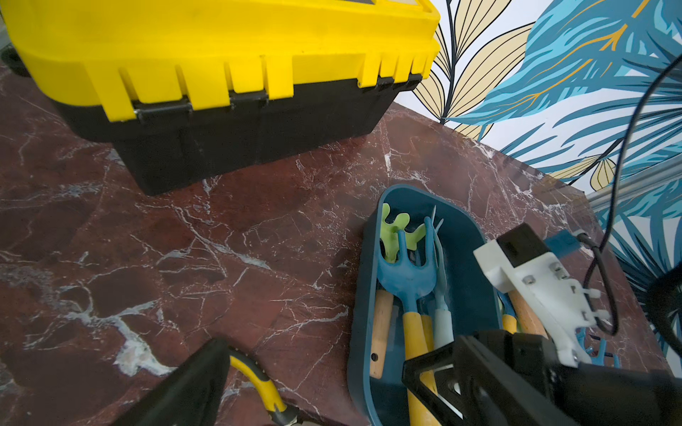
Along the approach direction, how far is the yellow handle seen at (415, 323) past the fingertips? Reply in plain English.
In the gripper's forward direction, the gap from the tips to the yellow handle seen at (415, 323) measures 11.5 cm.

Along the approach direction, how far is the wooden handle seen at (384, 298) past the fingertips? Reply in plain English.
In the gripper's forward direction, the gap from the tips to the wooden handle seen at (384, 298) measures 13.6 cm.

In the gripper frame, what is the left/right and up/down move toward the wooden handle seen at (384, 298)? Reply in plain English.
The alignment correction needed for the wooden handle seen at (384, 298) in the end effector's frame is 5.0 cm right and 11.3 cm down.

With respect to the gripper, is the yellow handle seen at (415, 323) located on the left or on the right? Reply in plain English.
The side of the gripper that the yellow handle seen at (415, 323) is on is the right.

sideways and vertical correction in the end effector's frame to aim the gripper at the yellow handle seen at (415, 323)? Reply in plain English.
To line the gripper up with the yellow handle seen at (415, 323) in its own frame, it should move 8.0 cm right and 12.6 cm down.

